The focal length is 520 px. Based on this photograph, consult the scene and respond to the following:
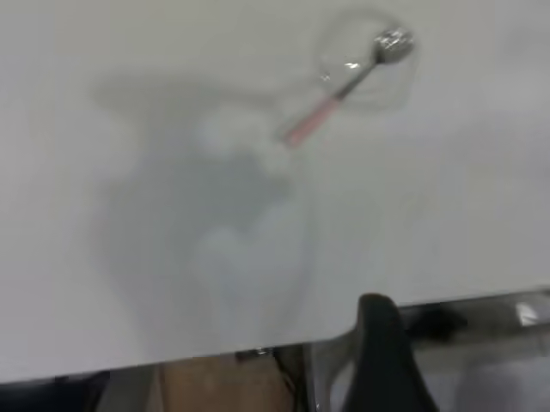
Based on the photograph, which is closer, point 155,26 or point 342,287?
point 155,26

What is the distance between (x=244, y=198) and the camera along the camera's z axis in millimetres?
470

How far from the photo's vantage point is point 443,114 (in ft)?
1.580

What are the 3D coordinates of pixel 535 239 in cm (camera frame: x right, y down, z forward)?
(24.7, 2.6, 51.6)

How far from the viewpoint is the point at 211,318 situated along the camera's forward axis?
19.16 inches

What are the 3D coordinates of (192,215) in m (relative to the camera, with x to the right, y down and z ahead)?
(-0.078, 0.003, 0.467)

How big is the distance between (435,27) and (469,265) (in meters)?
0.224

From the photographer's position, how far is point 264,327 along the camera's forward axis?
0.495 meters

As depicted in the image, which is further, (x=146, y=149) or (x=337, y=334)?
(x=337, y=334)

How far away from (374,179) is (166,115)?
0.194m

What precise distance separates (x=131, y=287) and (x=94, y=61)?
0.640 feet

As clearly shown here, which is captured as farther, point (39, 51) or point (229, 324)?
point (229, 324)

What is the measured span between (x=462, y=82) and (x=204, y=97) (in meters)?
0.231

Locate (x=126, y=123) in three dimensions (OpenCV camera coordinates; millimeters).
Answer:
(-130, -75, 445)

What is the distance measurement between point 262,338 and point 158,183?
174 millimetres

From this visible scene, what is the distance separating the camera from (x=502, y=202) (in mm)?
504

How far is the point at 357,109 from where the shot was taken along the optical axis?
470mm

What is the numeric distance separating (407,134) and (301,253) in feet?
0.480

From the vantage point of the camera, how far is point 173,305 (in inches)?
18.88

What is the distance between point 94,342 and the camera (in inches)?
18.79

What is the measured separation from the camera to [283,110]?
46.1 cm
